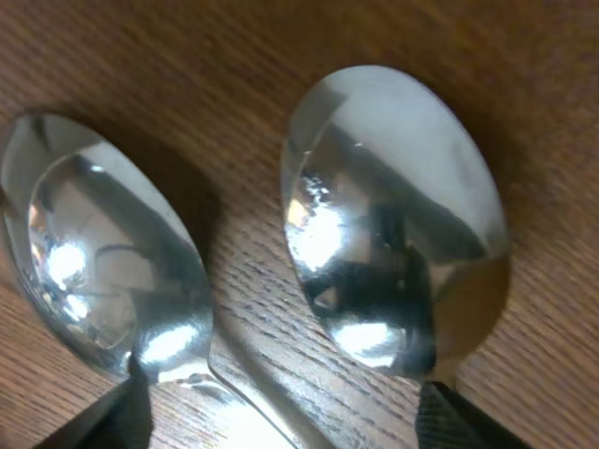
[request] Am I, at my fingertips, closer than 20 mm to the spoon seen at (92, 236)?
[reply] no
